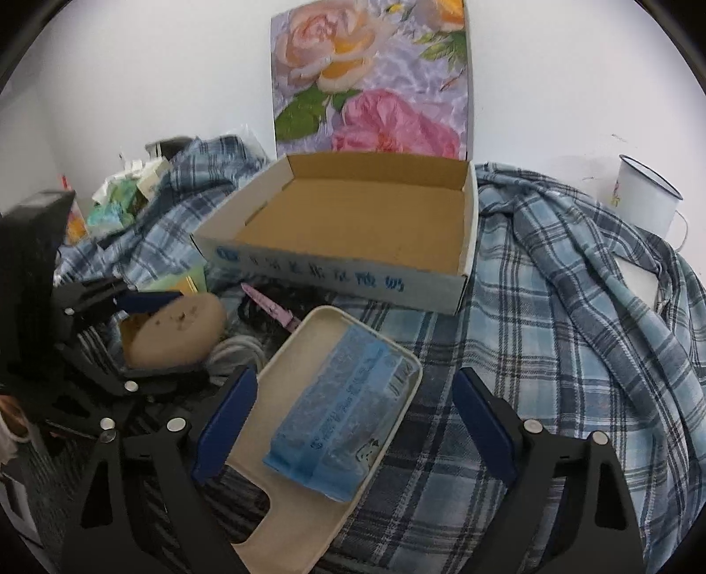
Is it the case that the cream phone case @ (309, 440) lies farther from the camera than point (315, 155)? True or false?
false
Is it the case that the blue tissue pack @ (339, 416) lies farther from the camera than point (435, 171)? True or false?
false
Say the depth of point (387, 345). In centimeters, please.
around 12.7 centimeters
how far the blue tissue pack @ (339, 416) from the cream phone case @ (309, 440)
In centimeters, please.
around 1.6 centimeters
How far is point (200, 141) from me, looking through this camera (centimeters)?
around 44.0 centimeters
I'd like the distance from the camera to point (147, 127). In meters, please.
around 0.516 meters
